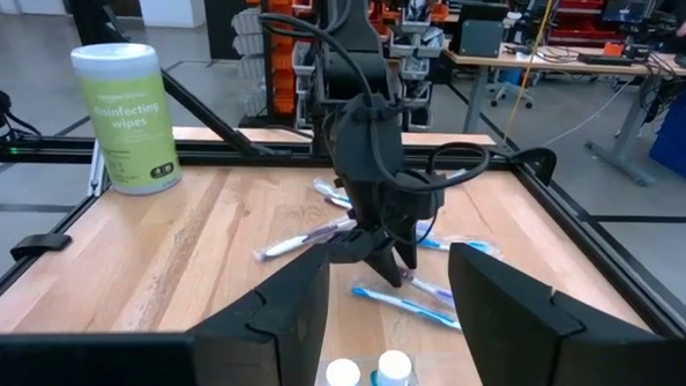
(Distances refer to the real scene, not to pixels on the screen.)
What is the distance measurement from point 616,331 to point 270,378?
0.054m

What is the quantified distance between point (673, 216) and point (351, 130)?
103.46 inches

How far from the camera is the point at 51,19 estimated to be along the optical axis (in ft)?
17.768

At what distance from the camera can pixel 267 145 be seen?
28.83 inches

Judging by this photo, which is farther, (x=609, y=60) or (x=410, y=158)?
(x=609, y=60)

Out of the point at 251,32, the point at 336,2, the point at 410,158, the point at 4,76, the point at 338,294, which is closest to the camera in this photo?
the point at 336,2

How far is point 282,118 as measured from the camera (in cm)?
275.9

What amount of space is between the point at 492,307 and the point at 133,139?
58.6 cm

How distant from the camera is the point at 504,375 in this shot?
2.90 inches

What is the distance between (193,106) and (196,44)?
199.23 inches

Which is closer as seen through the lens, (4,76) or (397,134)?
(397,134)

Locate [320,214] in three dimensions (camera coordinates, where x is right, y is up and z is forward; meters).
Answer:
(-0.034, -0.032, 0.566)

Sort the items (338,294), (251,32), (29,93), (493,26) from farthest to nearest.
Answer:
(29,93)
(251,32)
(493,26)
(338,294)

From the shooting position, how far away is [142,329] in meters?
0.381

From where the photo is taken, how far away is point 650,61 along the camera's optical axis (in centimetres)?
216.8

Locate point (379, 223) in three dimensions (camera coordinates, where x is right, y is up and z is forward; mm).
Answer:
(40, -33, 402)

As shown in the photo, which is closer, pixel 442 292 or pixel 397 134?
pixel 397 134

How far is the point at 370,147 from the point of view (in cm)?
32.9

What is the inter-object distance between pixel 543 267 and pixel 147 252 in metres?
0.516

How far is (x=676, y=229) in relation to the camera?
199.7cm

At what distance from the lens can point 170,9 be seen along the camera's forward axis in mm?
5108

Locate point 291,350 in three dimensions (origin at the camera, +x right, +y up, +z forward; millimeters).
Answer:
(-9, -28, 65)

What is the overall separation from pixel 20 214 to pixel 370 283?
2.207 m
